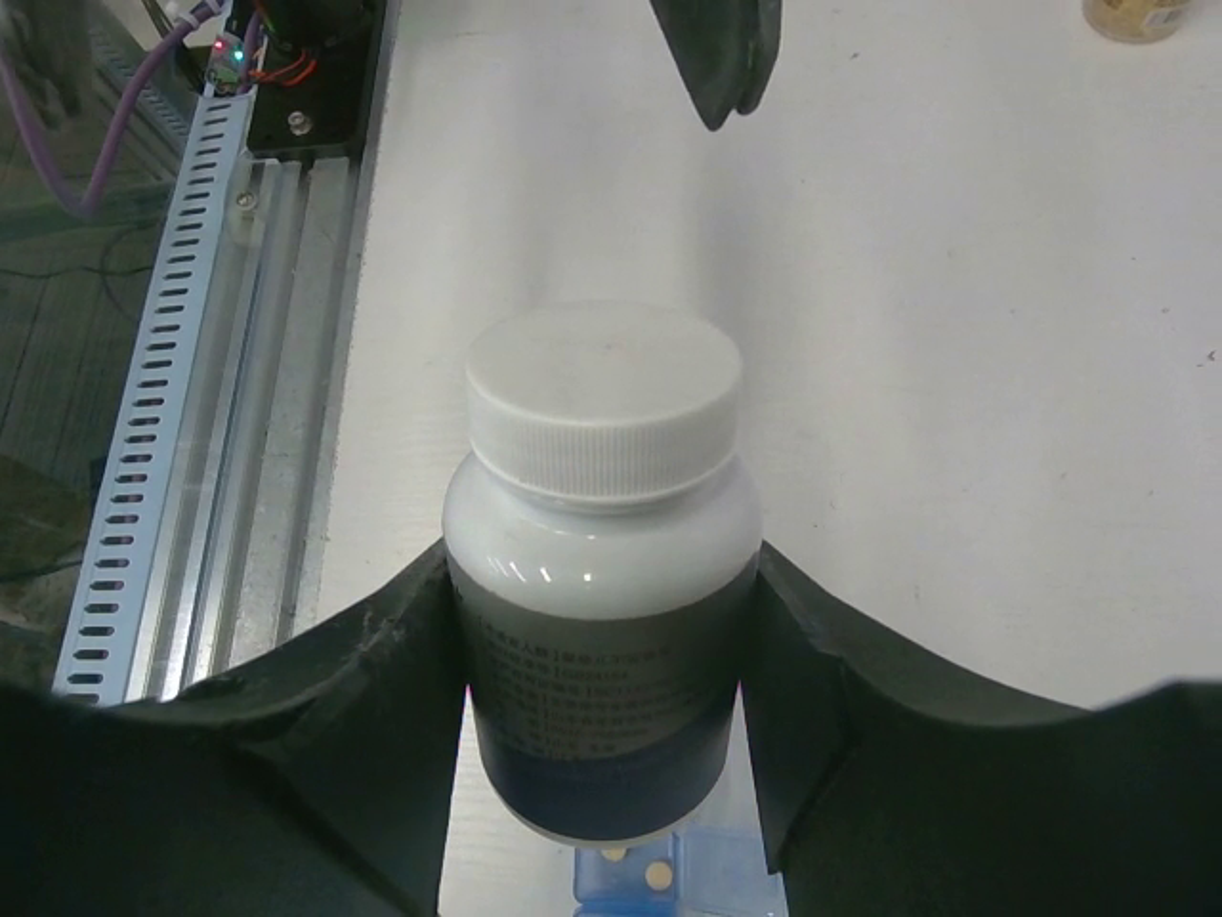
Please check if the white ribbed cap @ x=604, y=402's width goes beyond 7 centimetres. Answer yes or no. No.
Would you say the white bottle @ x=604, y=526 is wider than 10 centimetres? Answer yes or no. No.
Looking at this picture, how long is the white bottle @ x=604, y=526? 8.9 centimetres.
